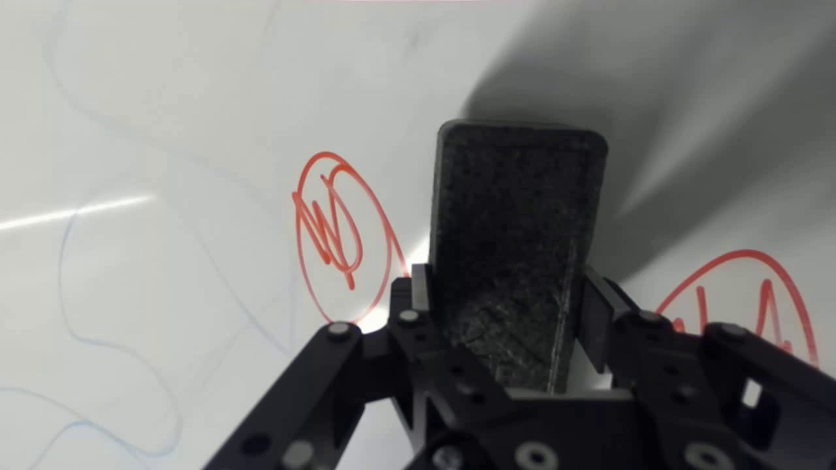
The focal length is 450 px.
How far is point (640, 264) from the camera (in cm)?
16.6
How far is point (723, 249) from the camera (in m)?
0.157
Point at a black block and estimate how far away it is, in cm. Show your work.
Location: (514, 215)
Edges: (430, 241), (584, 265)
Apparent size = sqrt((584 - 430)**2 + (265 - 241)**2) = 156 px
Actual size ~ 5.1 cm
Depth = focal length * actual size / apparent size = 450 * 5.1 / 156 = 14.7 cm
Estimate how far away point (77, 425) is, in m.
0.277
